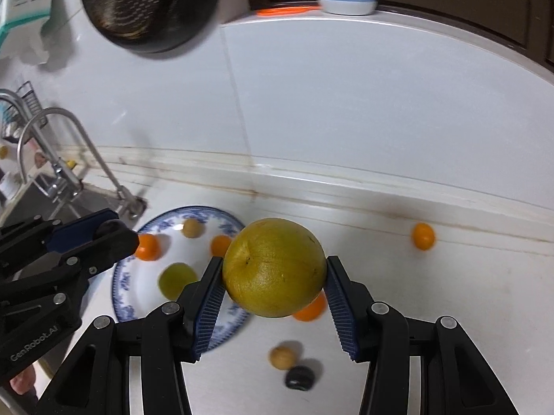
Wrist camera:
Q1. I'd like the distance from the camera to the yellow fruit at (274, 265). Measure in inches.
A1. 3.7

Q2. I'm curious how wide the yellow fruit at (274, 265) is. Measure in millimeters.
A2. 45

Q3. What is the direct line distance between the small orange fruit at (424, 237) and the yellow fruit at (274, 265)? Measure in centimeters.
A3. 25.2

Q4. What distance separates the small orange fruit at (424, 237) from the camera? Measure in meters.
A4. 0.262

